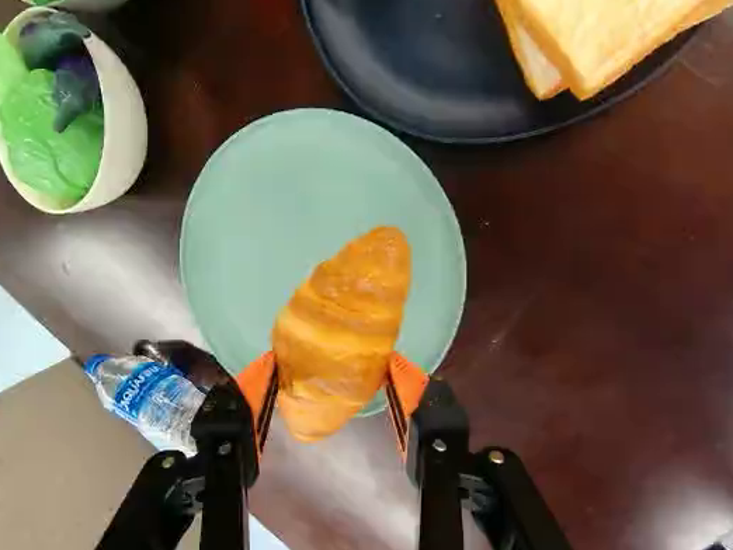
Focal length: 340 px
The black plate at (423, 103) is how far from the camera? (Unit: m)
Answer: The black plate at (423, 103) sits about 0.227 m away.
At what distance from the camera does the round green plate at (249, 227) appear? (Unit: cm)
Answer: Close to 29.9 cm.
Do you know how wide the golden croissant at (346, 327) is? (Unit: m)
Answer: I'd put it at 0.060 m.
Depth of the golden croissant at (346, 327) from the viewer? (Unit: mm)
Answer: I'd estimate 160 mm.
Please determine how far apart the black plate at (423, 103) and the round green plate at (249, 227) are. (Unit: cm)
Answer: Roughly 16.9 cm in a straight line.
